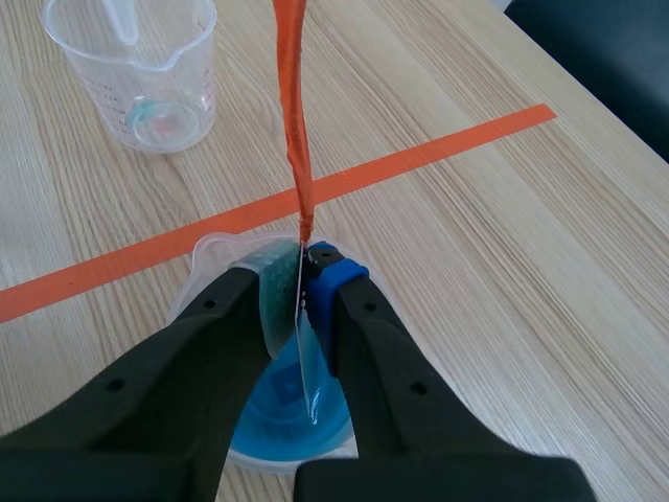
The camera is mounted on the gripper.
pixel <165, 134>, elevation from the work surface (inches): 0.8
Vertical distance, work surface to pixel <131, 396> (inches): 6.8
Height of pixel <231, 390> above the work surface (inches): 5.7
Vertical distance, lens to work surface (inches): 9.6
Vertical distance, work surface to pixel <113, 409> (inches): 6.9
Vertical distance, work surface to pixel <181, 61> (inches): 3.1
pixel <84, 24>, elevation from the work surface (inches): 2.5
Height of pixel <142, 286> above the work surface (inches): 0.0
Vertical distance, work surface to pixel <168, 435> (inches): 6.5
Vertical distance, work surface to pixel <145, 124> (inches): 1.3
